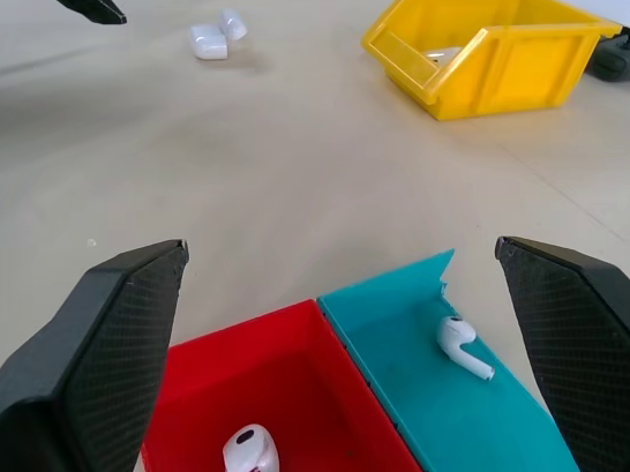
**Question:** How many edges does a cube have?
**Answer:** A cube has twelve edges.

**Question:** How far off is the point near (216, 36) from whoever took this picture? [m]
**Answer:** 0.428 m

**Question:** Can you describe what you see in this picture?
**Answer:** Two dark gripper fingers are above a pale tabletop with a red box and a teal box that each hold a white earbud, a yellow bin, and a small shiny white object farther back.

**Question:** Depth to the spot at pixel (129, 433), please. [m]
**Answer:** 0.072 m

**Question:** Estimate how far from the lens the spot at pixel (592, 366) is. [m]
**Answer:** 0.069 m

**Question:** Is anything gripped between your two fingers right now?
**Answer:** No, nothing is.

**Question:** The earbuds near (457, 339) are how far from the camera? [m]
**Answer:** 0.206 m

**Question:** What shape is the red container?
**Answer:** It is rectangular, like an open box.

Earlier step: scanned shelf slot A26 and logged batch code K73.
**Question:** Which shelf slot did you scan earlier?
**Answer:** I scanned shelf slot A26.

